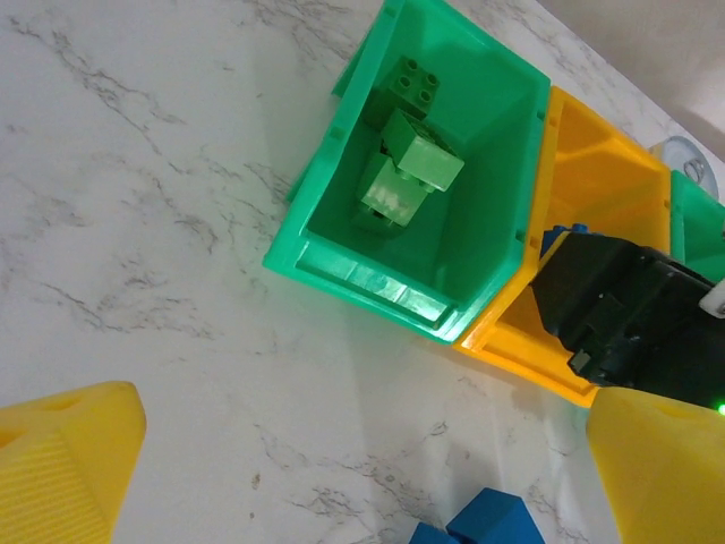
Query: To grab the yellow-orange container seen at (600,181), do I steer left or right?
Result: Right.
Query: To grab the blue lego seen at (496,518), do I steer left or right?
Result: Right.
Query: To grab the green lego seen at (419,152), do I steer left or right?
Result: Right.
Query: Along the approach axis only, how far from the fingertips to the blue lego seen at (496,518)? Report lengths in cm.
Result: Around 8.2 cm.
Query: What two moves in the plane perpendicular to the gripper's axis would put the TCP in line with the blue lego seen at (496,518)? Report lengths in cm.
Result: Right 7.5 cm and down 17.5 cm.
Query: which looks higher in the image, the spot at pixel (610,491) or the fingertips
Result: The fingertips.
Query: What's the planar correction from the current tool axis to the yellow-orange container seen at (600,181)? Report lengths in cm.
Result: Right 18.0 cm and down 3.6 cm.
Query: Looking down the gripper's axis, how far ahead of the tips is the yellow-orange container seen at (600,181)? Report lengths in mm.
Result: Around 265 mm.
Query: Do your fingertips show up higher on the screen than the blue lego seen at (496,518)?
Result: Yes.
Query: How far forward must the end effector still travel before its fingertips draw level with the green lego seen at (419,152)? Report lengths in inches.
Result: Around 6.3 in.
